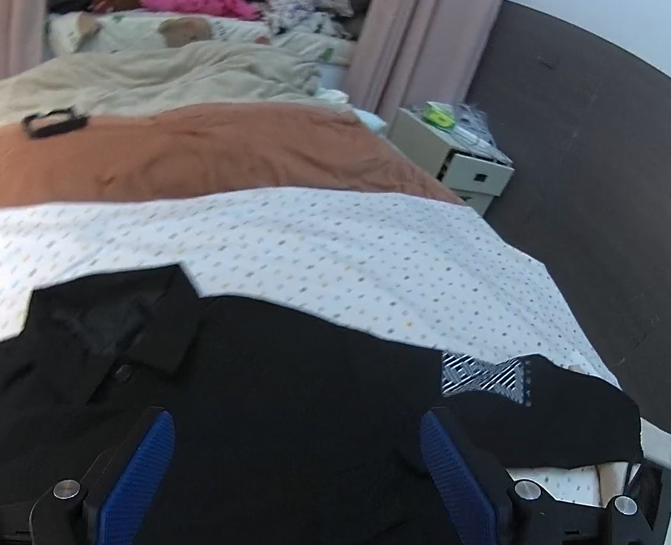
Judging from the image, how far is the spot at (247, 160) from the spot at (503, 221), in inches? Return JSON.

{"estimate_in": 55.5}

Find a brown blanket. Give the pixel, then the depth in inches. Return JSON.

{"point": [168, 165], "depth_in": 21.0}

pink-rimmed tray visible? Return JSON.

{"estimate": false}

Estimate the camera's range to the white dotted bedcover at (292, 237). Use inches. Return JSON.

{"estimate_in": 22.4}

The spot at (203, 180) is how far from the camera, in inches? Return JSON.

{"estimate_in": 22.2}

